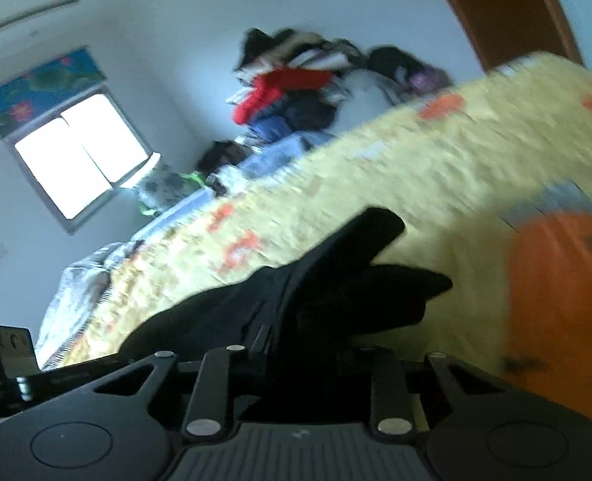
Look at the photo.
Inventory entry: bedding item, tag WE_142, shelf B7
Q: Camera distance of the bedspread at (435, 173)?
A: 0.337 meters or so.
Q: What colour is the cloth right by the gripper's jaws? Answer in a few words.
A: Black
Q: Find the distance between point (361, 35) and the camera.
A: That's 1.989 meters.
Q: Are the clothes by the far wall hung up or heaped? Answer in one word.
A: Heaped
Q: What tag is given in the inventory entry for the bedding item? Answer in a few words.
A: WE_142
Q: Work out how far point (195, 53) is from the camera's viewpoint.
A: 2.485 meters, roughly.
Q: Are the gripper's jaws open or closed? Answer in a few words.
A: Open, with a gap between them
